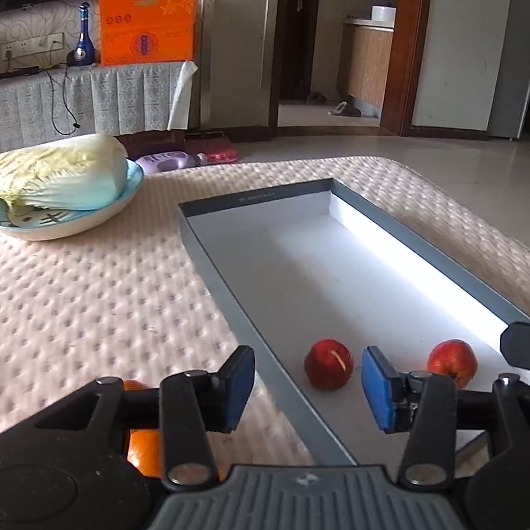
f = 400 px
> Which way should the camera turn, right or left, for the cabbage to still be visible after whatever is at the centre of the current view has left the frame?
left
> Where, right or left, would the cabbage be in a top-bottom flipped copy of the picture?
left
